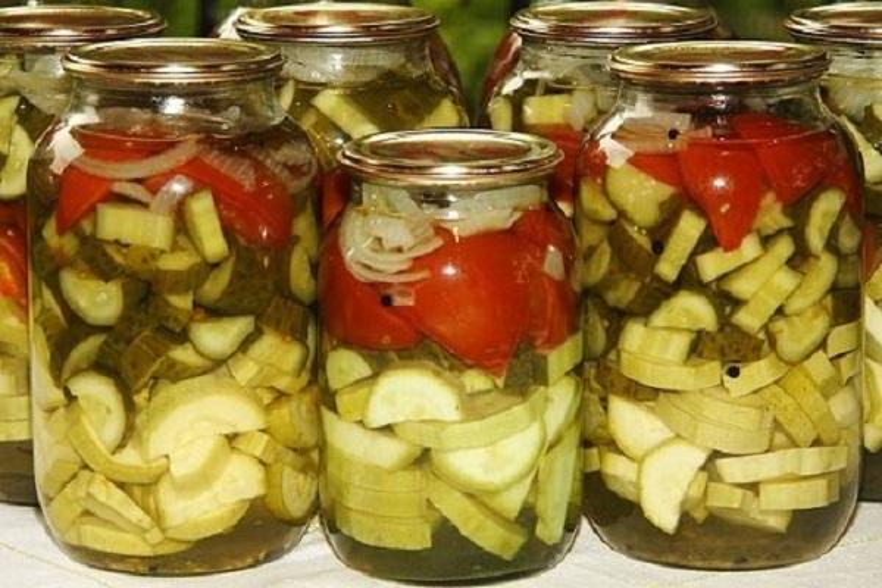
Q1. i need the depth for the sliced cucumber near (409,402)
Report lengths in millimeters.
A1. Close to 1427 millimeters.

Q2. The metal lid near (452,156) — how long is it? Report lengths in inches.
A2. It comes to about 3.5 inches.

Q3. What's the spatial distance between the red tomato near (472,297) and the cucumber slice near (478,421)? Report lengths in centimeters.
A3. Around 5.2 centimeters.

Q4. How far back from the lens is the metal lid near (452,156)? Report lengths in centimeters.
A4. 143.6 centimeters, roughly.

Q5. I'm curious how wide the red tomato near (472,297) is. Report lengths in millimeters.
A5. About 51 millimeters.

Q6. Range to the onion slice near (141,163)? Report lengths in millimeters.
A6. Roughly 1432 millimeters.

